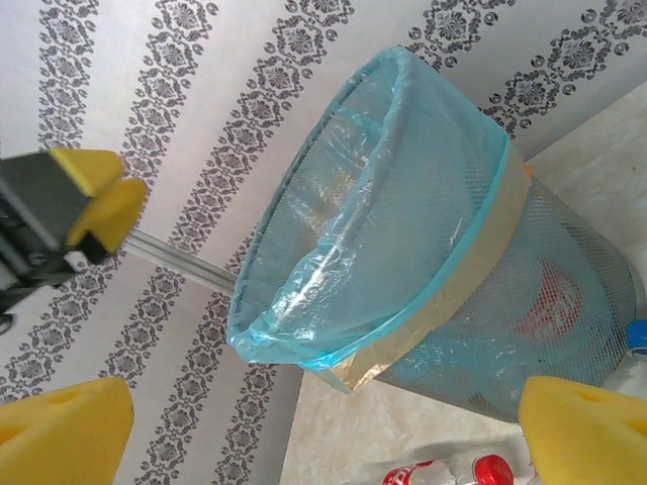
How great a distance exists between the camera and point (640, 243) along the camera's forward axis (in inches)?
14.11

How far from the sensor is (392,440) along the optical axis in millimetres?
522

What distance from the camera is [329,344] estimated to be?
242 millimetres

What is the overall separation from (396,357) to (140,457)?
25.66 inches

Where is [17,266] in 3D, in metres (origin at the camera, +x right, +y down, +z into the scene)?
(-0.175, 0.011, 0.224)

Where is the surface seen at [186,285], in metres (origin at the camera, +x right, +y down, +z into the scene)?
(-0.307, 0.087, 0.890)

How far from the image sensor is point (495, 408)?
1.060ft

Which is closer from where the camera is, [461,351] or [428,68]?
[428,68]

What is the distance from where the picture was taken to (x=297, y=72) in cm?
52.0

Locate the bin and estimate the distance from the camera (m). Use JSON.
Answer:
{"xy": [425, 232], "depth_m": 0.215}

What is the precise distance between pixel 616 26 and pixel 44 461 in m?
0.564

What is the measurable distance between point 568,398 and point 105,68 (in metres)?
0.672

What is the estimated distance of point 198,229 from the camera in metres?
0.825

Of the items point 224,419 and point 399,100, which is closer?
point 399,100

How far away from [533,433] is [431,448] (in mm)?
425

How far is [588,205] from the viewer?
423mm

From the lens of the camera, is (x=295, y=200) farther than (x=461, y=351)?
Yes

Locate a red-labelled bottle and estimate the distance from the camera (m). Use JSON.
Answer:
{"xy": [445, 471], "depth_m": 0.378}

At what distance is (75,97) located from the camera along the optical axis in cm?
61.4
